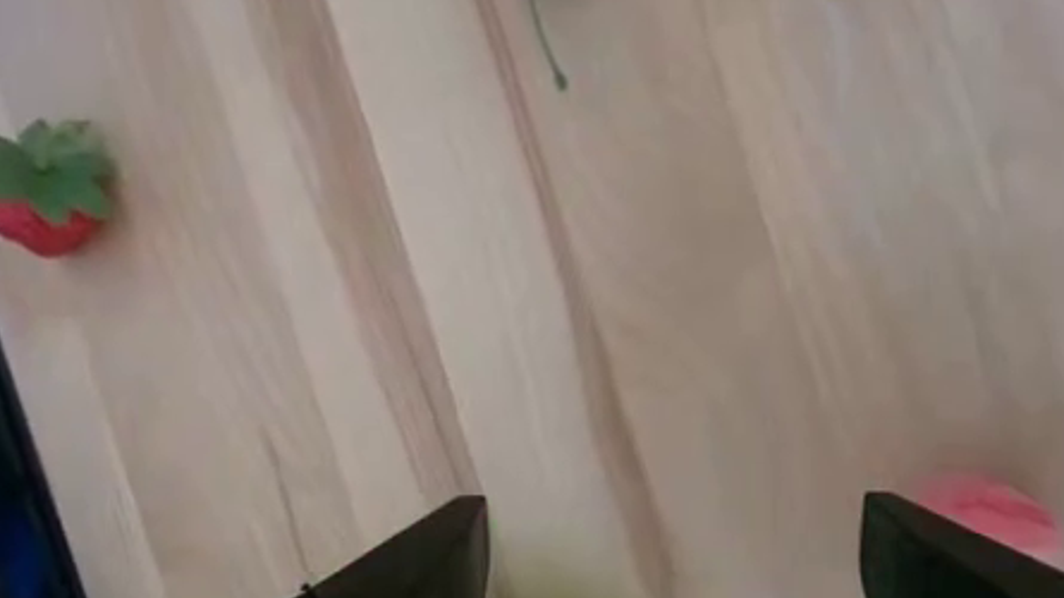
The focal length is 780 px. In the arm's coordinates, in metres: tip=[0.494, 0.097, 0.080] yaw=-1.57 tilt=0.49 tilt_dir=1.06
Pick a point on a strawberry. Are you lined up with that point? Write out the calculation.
Strawberry: at (44, 175)
Going straight down, the gripper lands at: (780, 435)
Gap right in the picture ≈ -0.216 m
Gap up in the picture ≈ 0.068 m
Picture right, in the arm's axes = (cos(yaw), sin(yaw)) = (cos(-1.57), sin(-1.57)) = (0.001, -1.000)
Picture up, in the arm's axes = (-sin(yaw), cos(yaw)) = (1.000, 0.001)
Move = gap right × picture right + gap up × picture up = -0.216 × (0.001, -1.000) + 0.068 × (1.000, 0.001) = (0.068, 0.216) m
Target = tip + move = (0.494, 0.097) + (0.068, 0.216) = (0.562, 0.313) m
Distance to move = √(0.068² + 0.216²) = 0.226 m
Lined up (within 0.02 m)? 0.226 ≥ 0.02, so no
